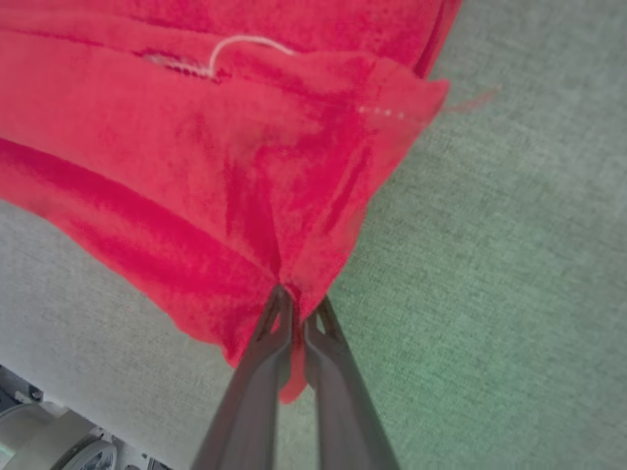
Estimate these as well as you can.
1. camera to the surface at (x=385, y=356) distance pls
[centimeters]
10.9 centimetres.
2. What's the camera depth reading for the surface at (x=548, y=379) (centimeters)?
10.1 centimetres.
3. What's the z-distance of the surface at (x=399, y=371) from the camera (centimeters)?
10.9 centimetres.
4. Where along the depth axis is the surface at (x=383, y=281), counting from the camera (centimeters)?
10.3 centimetres.
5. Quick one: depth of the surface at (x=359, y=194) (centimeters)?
8.8 centimetres.
